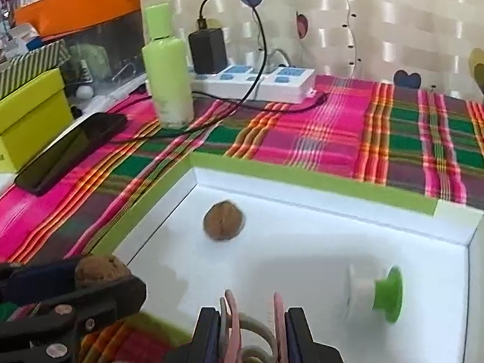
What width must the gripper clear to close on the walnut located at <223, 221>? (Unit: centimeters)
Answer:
2.9 centimeters
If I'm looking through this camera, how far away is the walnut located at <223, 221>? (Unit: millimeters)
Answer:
240 millimeters
